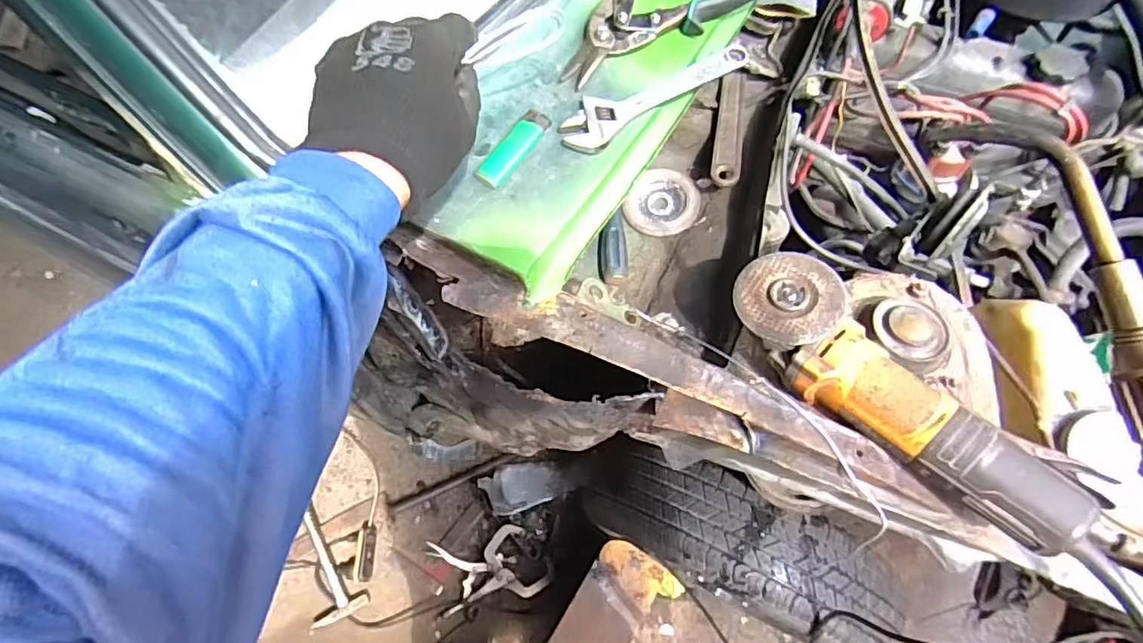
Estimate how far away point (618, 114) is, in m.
0.517
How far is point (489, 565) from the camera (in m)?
1.281
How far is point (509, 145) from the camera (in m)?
0.485
